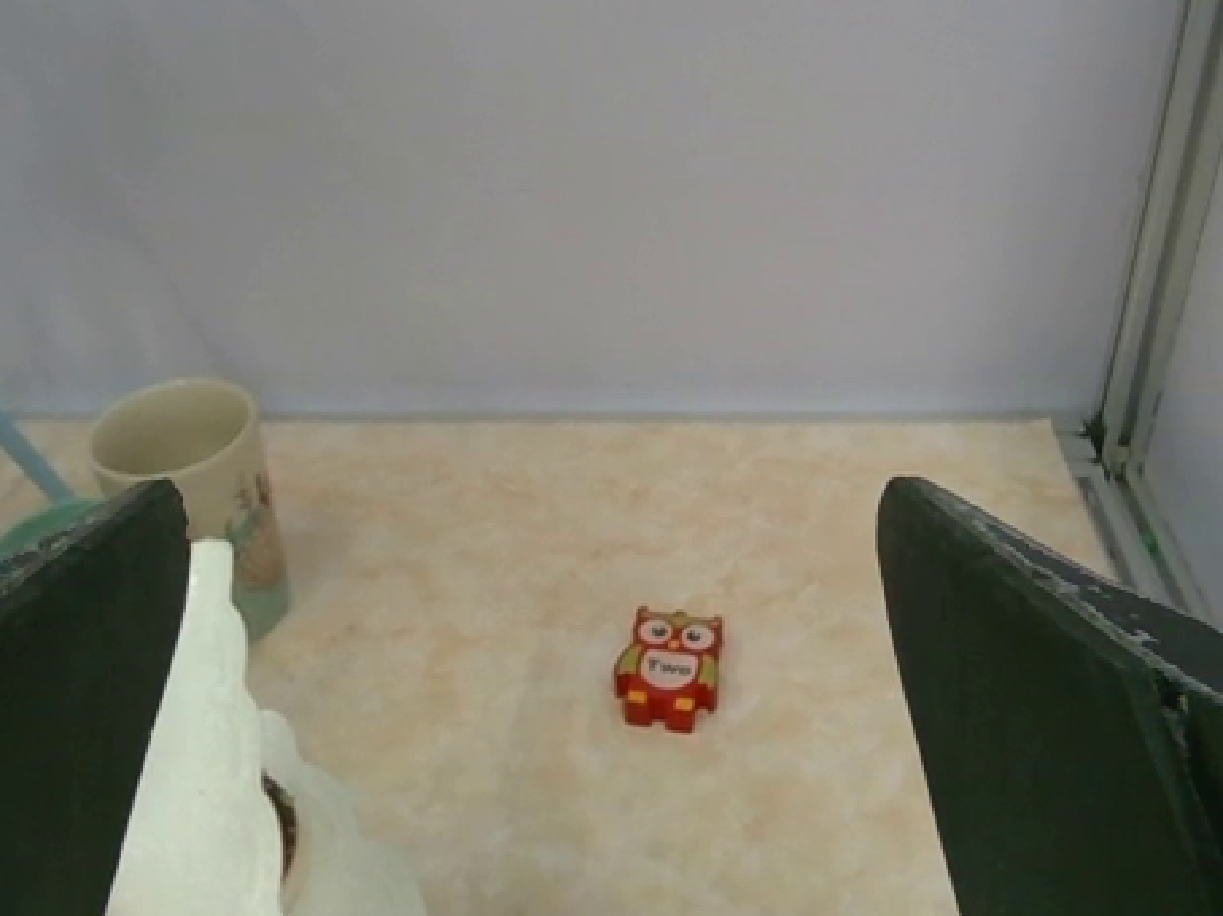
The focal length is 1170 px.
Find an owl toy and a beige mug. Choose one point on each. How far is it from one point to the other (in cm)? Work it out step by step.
Owl toy: pixel (666, 666), depth ≈ 62.2 cm
Beige mug: pixel (176, 435), depth ≈ 67.0 cm
Difference across the image ≈ 30.2 cm
Depth difference = 67.0 − 62.2 = 4.8 cm
Distance = √(difference across the image² + depth difference²) = √(30.2² + 4.8²) = 30.6 cm
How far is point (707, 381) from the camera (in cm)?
85.3
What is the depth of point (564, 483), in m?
0.787
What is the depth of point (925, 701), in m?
0.131
